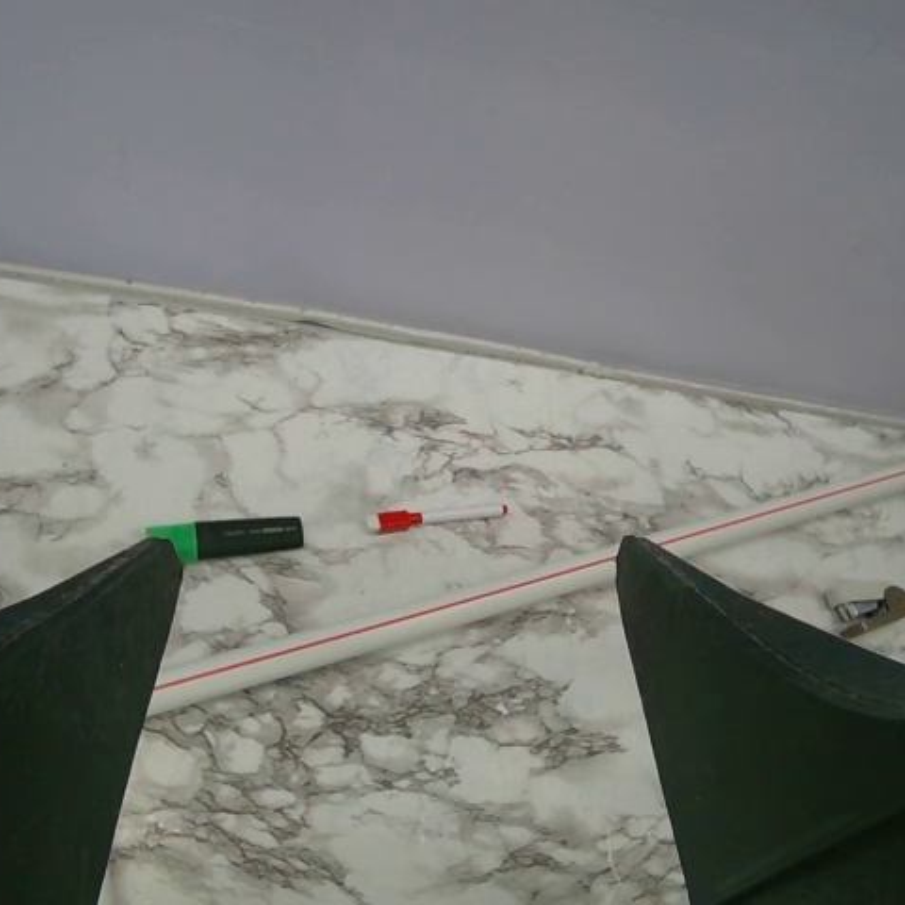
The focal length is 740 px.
### 10 cm forward along the gripper axis — would that still leave it short of the red-capped marker near <400, 519>? Answer yes or no.
Yes

### What lateral correction lines the TCP up with the green-black marker near <232, 536> (centimetres)?
12.8 cm left

### What is the depth gap between the gripper fingertips and the green-black marker near <232, 536>, along the approach direction only (centimetres)?
20.5 cm

